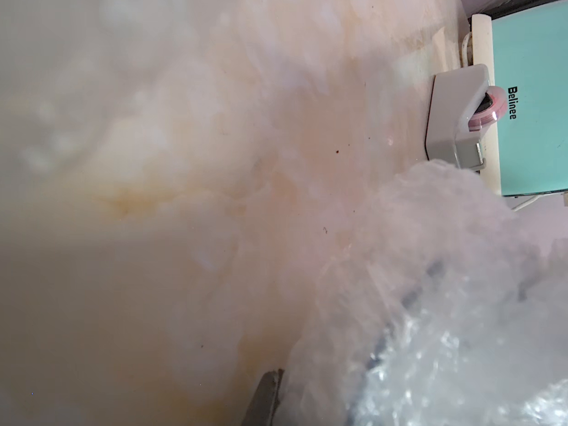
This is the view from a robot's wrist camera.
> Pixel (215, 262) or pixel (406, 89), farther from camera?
pixel (406, 89)
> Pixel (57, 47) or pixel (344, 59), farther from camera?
pixel (344, 59)
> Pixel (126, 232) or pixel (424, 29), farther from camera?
pixel (424, 29)
